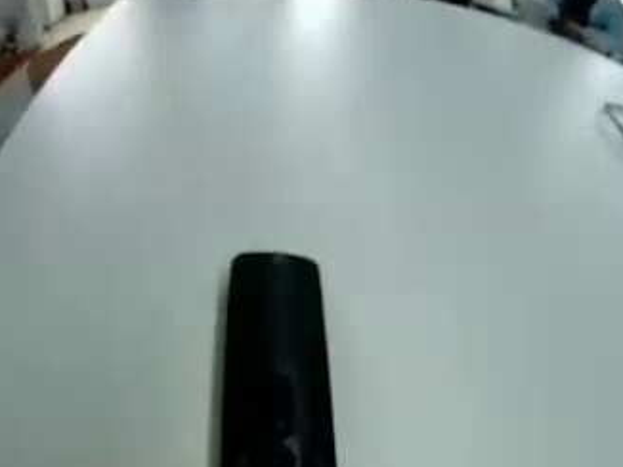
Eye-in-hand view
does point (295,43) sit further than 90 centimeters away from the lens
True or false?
False

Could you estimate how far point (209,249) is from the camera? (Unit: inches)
7.1 inches

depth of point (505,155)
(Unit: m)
0.272 meters

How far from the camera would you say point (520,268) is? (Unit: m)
0.194 meters

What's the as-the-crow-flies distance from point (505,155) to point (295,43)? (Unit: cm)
23.2 centimeters

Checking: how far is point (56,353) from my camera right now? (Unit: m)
0.135 meters

